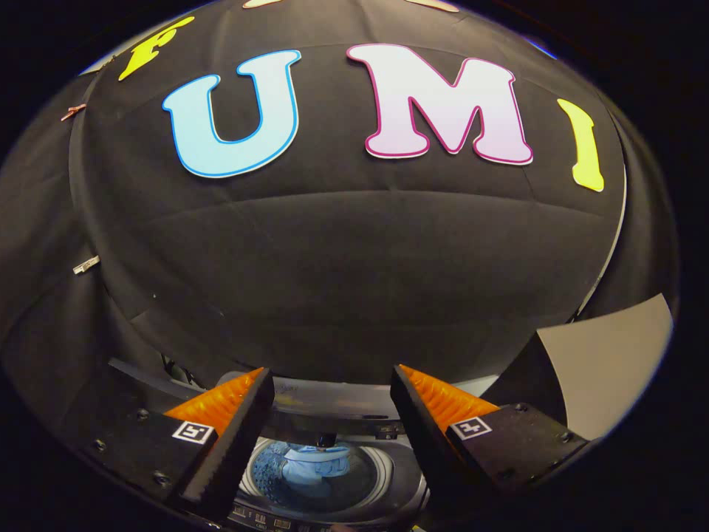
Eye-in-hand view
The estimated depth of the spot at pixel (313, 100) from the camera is 0.327 meters.
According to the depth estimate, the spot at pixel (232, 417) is 0.076 meters from the camera.
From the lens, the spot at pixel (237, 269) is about 0.515 meters away.
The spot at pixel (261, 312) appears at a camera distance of 0.582 meters.
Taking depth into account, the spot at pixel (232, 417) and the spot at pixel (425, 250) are 0.454 meters apart.
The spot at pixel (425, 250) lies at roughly 0.471 meters from the camera.
